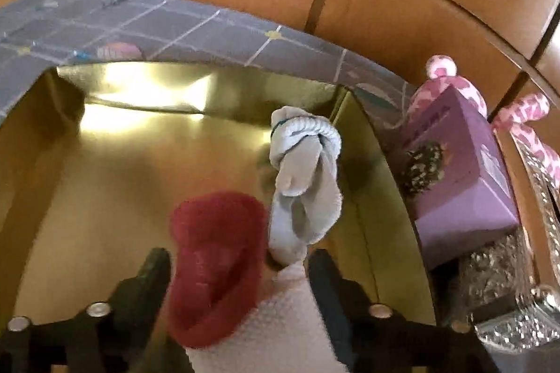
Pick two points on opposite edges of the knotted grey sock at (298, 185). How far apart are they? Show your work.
Actual size ≈ 4.0 cm
Opposite edges: (274, 185), (338, 186)
Size in pixels = sqrt((338 - 274)^2 + (186 - 185)^2) = 64 px
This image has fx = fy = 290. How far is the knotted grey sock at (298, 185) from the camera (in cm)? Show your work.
Distance from the camera = focal length * actual size / size in pixels = 290 * 4.0 / 64 = 18.1 cm
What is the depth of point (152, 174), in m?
0.21
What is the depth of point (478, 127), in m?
0.16
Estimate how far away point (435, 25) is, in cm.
33.1
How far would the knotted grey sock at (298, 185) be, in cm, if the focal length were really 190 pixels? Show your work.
Distance from the camera = focal length * actual size / size in pixels = 190 * 4.0 / 64 = 11.9 cm
